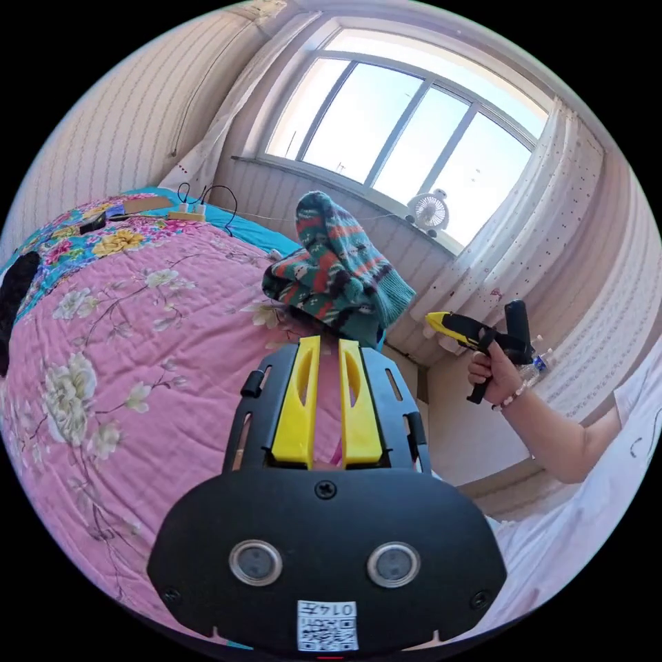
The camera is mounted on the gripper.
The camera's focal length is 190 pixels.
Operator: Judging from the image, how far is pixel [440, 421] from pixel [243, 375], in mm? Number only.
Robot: 1331
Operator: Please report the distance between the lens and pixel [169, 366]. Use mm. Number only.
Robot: 269
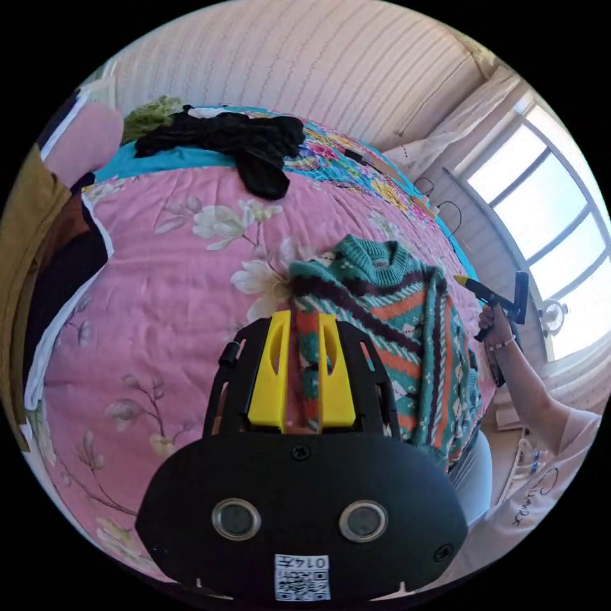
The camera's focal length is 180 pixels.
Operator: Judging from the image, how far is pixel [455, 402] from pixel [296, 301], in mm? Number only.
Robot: 390
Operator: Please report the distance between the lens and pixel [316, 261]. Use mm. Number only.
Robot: 276
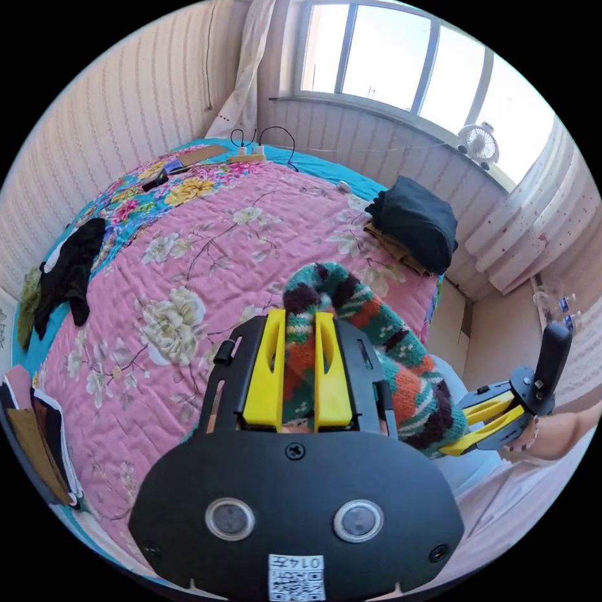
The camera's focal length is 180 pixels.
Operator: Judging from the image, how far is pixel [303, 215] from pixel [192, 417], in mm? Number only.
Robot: 586
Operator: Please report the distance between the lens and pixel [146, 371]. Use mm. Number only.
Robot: 279
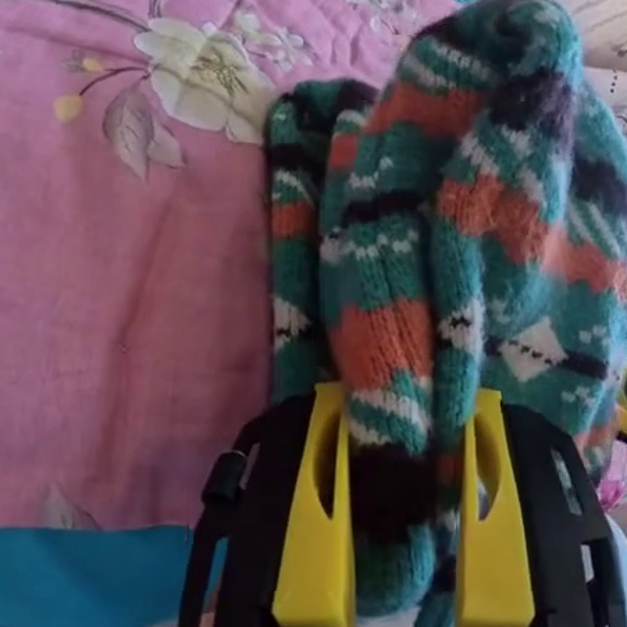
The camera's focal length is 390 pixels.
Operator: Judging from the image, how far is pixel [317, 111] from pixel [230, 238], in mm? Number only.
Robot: 94
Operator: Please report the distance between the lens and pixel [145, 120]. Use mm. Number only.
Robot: 172
